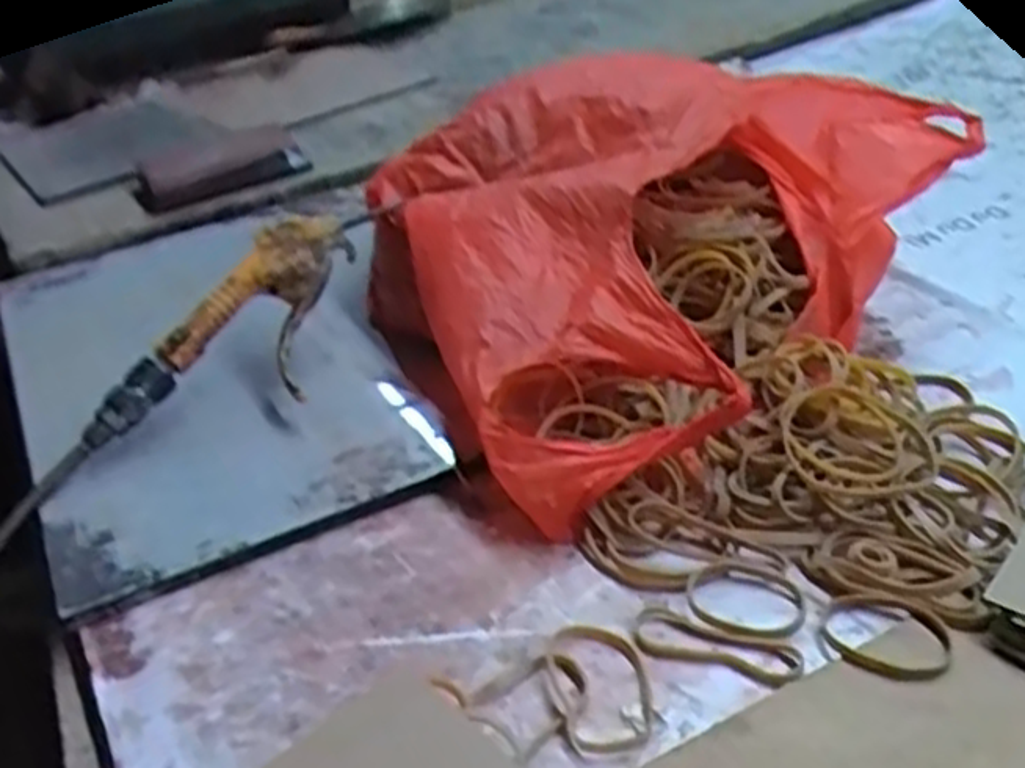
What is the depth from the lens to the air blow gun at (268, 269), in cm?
62.1
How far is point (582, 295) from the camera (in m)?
0.572
